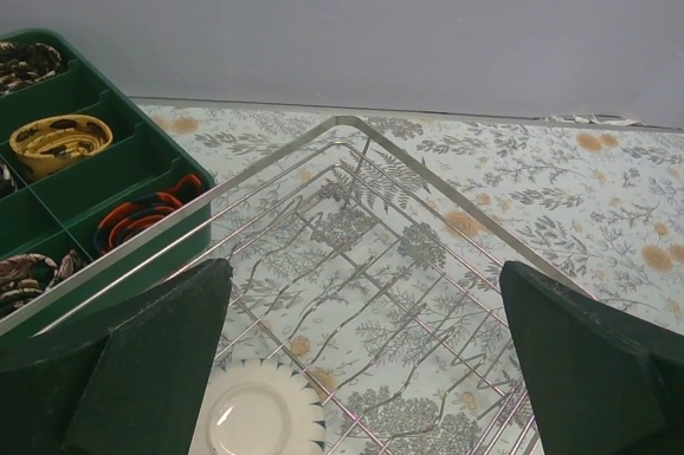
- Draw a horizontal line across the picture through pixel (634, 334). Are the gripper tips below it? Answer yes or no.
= No.
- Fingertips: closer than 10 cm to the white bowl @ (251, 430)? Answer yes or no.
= No.
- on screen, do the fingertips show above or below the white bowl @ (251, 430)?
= Above.
